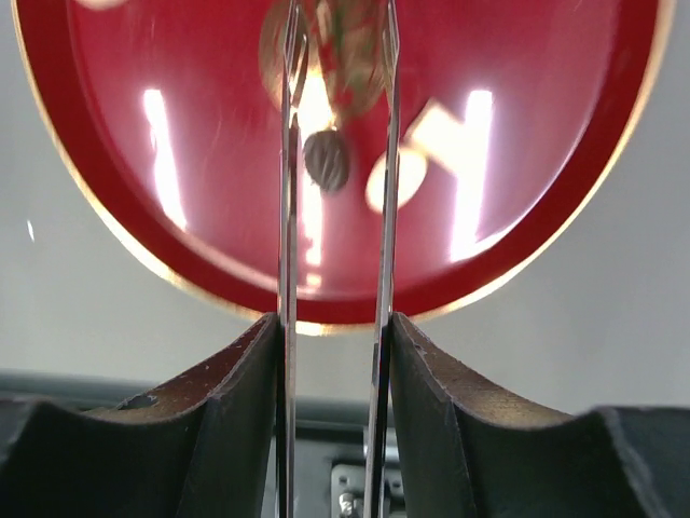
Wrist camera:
- How far is the red plate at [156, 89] beyond where the jaws currently end, along the gripper axis in inches?
= 5.7
- How far to the side of the end effector does the red plate lie in inches? Use signs: + is right.
= -4.0
